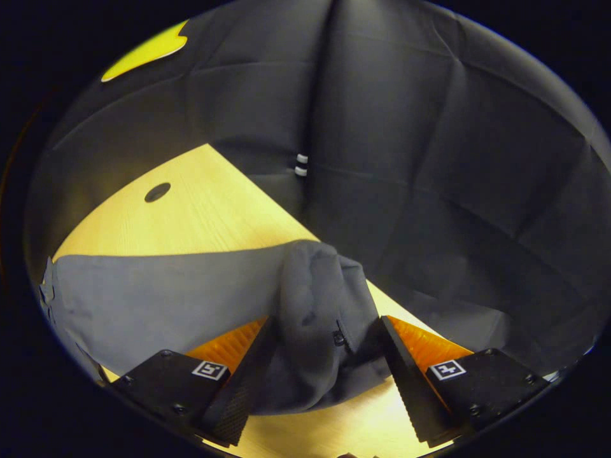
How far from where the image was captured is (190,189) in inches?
11.15

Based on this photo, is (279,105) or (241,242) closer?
(241,242)

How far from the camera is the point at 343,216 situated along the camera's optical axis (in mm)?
509

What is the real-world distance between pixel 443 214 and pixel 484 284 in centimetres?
28.3

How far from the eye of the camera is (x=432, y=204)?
14.72 inches

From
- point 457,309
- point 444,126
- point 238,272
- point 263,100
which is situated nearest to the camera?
point 238,272

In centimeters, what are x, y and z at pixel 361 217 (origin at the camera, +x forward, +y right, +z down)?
(48.6, 13.8, -3.2)

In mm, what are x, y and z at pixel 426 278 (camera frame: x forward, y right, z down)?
(483, 336, 158)

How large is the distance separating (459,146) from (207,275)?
0.447 meters

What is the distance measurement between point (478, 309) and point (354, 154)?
0.646m

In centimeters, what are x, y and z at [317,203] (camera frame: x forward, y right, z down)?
(53.6, 3.2, -7.6)

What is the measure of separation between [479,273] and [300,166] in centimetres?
61.4

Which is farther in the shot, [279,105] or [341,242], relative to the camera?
[341,242]

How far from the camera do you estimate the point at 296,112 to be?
44.7 centimetres

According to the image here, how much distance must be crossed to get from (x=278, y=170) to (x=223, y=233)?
409 millimetres

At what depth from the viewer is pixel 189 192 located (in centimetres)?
27.9

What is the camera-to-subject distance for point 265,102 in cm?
38.5

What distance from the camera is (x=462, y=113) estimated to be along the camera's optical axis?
0.732ft

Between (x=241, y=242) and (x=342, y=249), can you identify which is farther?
(x=342, y=249)

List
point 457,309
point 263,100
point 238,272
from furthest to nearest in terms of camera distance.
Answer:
point 457,309
point 263,100
point 238,272

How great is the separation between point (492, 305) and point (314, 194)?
677 mm

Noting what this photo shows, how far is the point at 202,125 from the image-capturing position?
351 mm

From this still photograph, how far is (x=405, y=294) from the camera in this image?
55.0 centimetres
